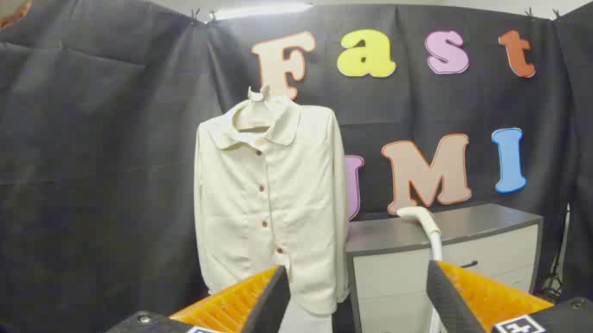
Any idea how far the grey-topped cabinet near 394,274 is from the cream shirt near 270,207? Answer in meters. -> The distance of the grey-topped cabinet near 394,274 from the cream shirt near 270,207 is about 0.352 m.
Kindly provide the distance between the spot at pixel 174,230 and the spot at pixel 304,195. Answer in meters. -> The vector from the spot at pixel 174,230 to the spot at pixel 304,195 has a length of 0.492 m.
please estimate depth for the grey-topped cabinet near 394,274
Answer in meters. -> Relative to the camera, the grey-topped cabinet near 394,274 sits at a depth of 0.593 m.
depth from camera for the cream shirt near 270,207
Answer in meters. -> The camera is separated from the cream shirt near 270,207 by 0.703 m.
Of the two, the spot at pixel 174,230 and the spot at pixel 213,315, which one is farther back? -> Of the spot at pixel 174,230 and the spot at pixel 213,315, the one sitting further away is the spot at pixel 174,230.
